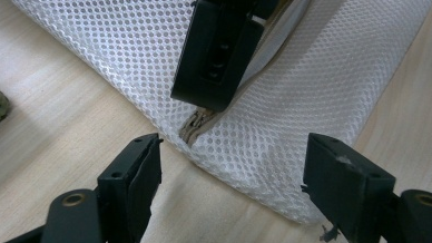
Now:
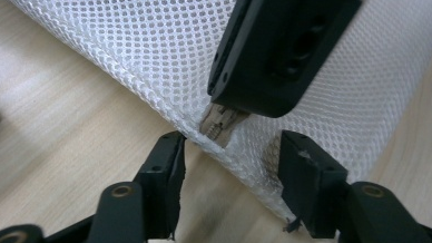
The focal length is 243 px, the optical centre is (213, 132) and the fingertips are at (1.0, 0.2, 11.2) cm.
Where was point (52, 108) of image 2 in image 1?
[58, 97]
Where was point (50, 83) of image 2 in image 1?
[56, 74]
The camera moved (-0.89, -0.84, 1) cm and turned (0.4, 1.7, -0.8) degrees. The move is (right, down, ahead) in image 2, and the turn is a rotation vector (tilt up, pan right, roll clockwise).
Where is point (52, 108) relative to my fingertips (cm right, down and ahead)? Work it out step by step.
Match in image 1: (58, 97)
Lens distortion: small
Without the rotation = (58, 97) rotated by (-0.4, -1.7, 0.8) degrees = (48, 96)
Shift in y = 96 − 108 = -12 px
Pixels from centre = 96 − 132 = -36 px
Depth = (focal length × move down − pixels from centre × move ahead) / shift = (243 × (-0.84) − (-36) × 1) / (-12) = (-204.12 − (-36)) / (-12) = -168.12 / (-12) = 14.0 cm
Right of the camera = (x − centre x) × depth / focal length = (52 − 213) × 14.0 / 243 = -9.3 cm
Down from the camera = (y − centre y) × depth / focal length = (108 − 132) × 14.0 / 243 = -1.4 cm
Offset = (right, down, depth) − fingertips = (-9.3, -1.4, 14.0) − (1.0, 0.2, 11.2) = (-10.3, -1.6, 2.8) cm
Is that point where the fingertips would close? no
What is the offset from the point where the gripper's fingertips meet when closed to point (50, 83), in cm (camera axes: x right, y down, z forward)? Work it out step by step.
Match in image 1: (56, 74)
Lens distortion: small
Without the rotation = (56, 74) rotated by (-0.4, -1.7, 0.8) degrees = (47, 72)
Shift in y = 72 − 83 = -11 px
Pixels from centre = 72 − 132 = -60 px
Depth = (focal length × move down − pixels from centre × move ahead) / shift = (243 × (-0.84) − (-60) × 1) / (-11) = (-204.12 − (-60)) / (-11) = -144.12 / (-11) = 13.1 cm
Right of the camera = (x − centre x) × depth / focal length = (50 − 213) × 13.1 / 243 = -8.8 cm
Down from the camera = (y − centre y) × depth / focal length = (83 − 132) × 13.1 / 243 = -2.6 cm
Offset = (right, down, depth) − fingertips = (-8.8, -2.6, 13.1) − (1.0, 0.2, 11.2) = (-9.8, -2.8, 1.9) cm
Is that point where the fingertips would close? no
